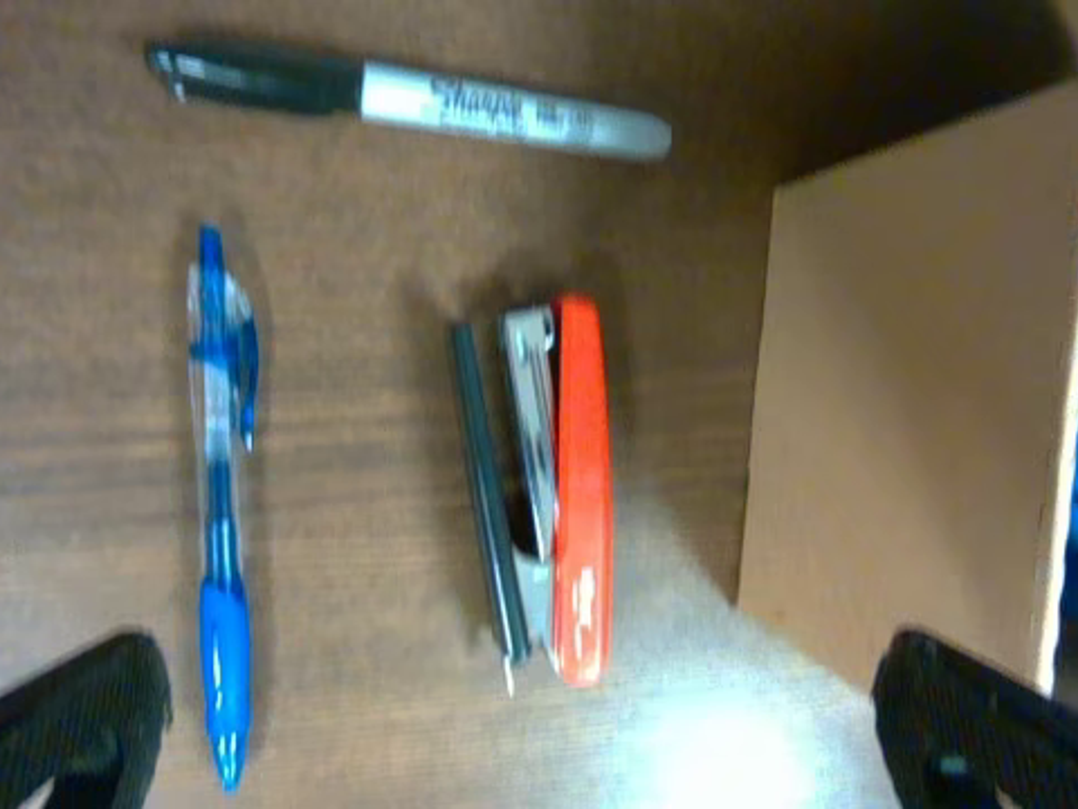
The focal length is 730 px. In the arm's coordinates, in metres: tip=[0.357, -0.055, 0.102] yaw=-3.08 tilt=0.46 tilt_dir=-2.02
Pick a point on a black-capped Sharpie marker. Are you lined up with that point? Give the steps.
Black-capped Sharpie marker: at (281, 79)
Where the gripper would land: (431, 502)
Error right in the picture ≈ -0.039 m
Error up in the picture ≈ 0.111 m
Picture right, in the arm's axes = (cos(yaw), sin(yaw)) = (cos(-3.08), sin(-3.08)) = (-0.998, -0.062)
Picture up, in the arm's axes = (-sin(yaw), cos(yaw)) = (0.062, -0.998)
Move = error right × picture right + error up × picture up = -0.039 × (-0.998, -0.062) + 0.111 × (0.062, -0.998) = (0.046, -0.108) m
New position = tip + move = (0.357, -0.055) + (0.046, -0.108) = (0.403, -0.163) m
Distance to move = √(0.046² + (-0.108)²) = 0.117 m
Lined up (within 0.02 m)? 0.117 ≥ 0.02, so no
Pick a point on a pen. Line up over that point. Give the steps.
Pen: at (221, 313)
Where the gripper would land: (431, 502)
Error right in the picture ≈ -0.054 m
Error up in the picture ≈ 0.051 m
Picture right, in the arm's axes = (cos(yaw), sin(yaw)) = (cos(-3.08), sin(-3.08)) = (-0.998, -0.062)
Picture up, in the arm's axes = (-sin(yaw), cos(yaw)) = (0.062, -0.998)
Move = error right × picture right + error up × picture up = -0.054 × (-0.998, -0.062) + 0.051 × (0.062, -0.998) = (0.057, -0.048) m
New position = tip + move = (0.357, -0.055) + (0.057, -0.048) = (0.414, -0.103) m
Distance to move = √(0.057² + (-0.048)²) = 0.075 m
Lined up before the move (within 0.02 m)? 0.075 ≥ 0.02, so no
